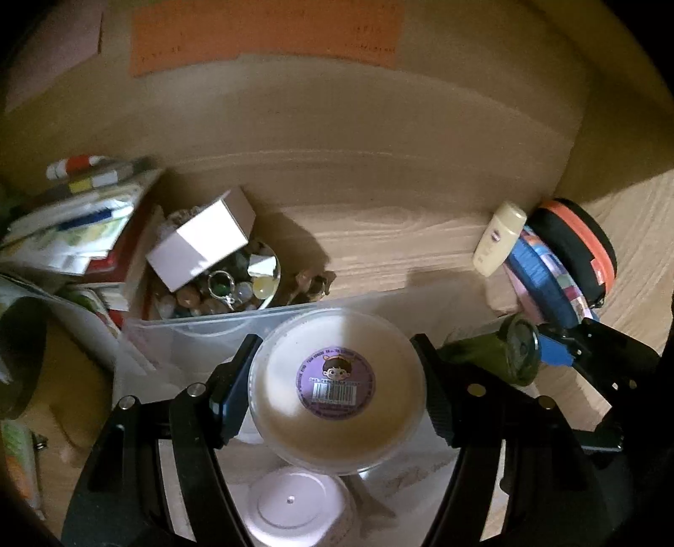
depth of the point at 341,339 0.098 m or so.
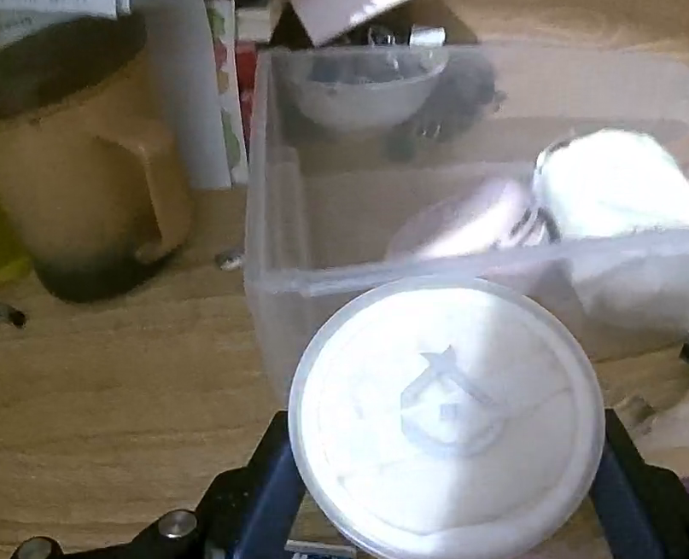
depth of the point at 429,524 0.088 m or so.
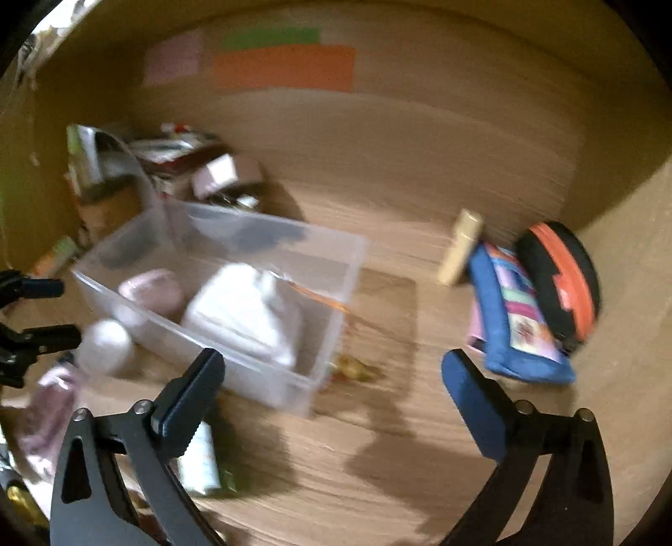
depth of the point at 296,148 0.313 m or so.
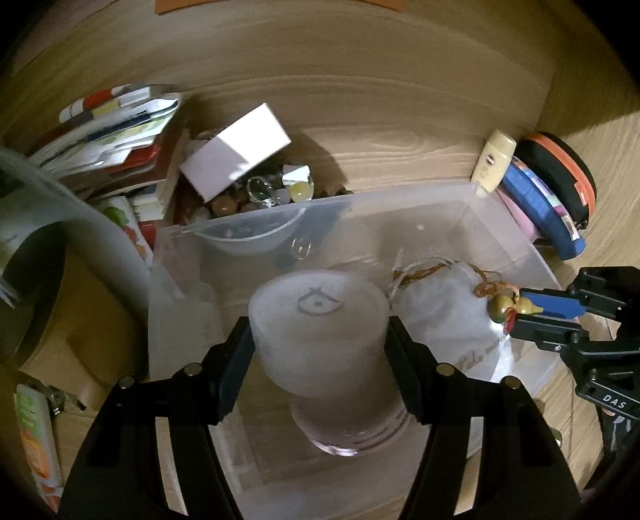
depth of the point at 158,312 0.093 m or so.
